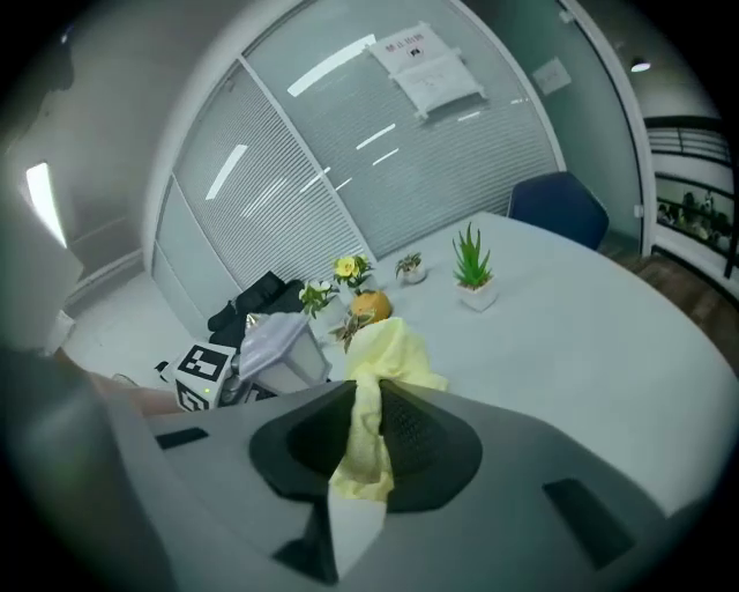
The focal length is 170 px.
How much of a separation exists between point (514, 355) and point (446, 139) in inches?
34.14

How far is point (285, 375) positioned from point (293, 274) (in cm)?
106.7

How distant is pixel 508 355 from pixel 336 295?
45.0 cm

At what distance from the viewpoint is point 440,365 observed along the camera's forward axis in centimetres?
22.1

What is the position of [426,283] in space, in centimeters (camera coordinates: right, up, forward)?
(15.2, 2.5, 42.5)

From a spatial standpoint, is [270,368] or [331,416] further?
[270,368]

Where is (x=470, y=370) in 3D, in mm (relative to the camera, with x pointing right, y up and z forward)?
(131, -97, 189)

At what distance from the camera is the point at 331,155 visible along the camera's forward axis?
70.9cm

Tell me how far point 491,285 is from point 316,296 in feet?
1.37

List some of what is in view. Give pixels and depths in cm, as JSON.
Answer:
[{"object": "yellow cloth", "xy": [386, 354], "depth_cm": 11.8}]

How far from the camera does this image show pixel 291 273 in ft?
3.56

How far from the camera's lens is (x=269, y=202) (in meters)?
0.88

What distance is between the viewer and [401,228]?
0.82 meters

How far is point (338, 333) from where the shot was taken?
0.30 meters

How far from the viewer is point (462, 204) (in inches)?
27.43

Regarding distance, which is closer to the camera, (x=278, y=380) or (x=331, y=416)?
(x=331, y=416)

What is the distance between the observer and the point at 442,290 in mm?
365

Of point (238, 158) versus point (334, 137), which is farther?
point (238, 158)
